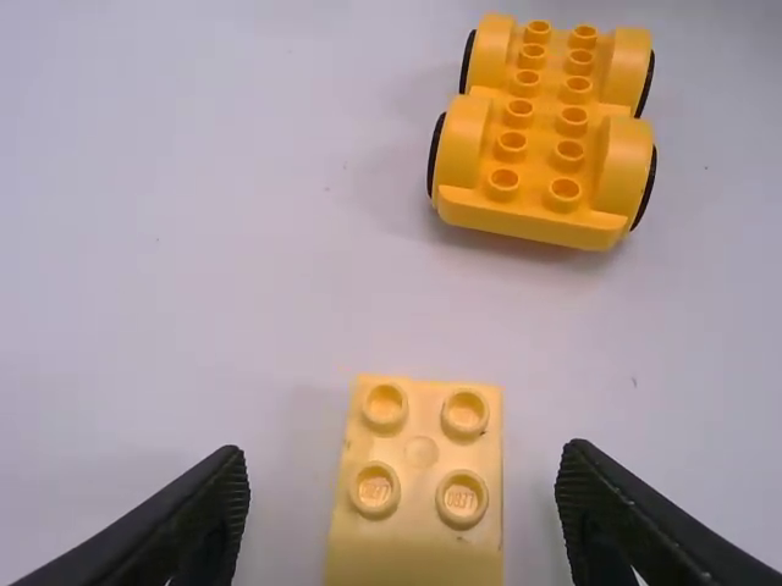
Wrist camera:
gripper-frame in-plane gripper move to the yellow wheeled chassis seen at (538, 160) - Right by 0.039 m and up by 0.048 m
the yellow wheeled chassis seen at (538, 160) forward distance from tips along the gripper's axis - 0.070 m
